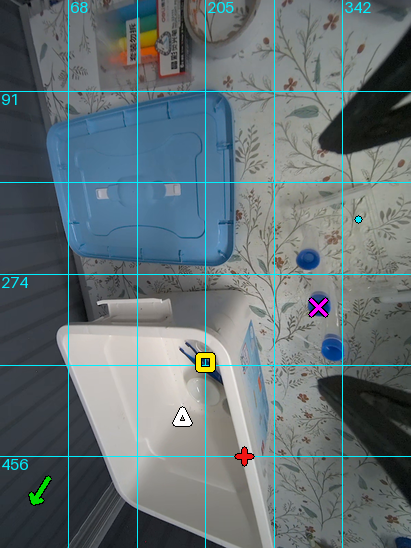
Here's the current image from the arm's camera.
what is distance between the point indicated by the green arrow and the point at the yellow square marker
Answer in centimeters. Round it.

47 centimetres

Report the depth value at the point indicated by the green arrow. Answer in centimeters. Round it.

50 centimetres

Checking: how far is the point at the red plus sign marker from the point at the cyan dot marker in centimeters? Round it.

30 centimetres

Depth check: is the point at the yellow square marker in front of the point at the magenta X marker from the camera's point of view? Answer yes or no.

no

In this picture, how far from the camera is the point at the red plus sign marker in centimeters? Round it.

25 centimetres

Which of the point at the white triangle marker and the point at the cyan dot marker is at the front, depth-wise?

the point at the cyan dot marker

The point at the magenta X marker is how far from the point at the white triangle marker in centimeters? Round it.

44 centimetres

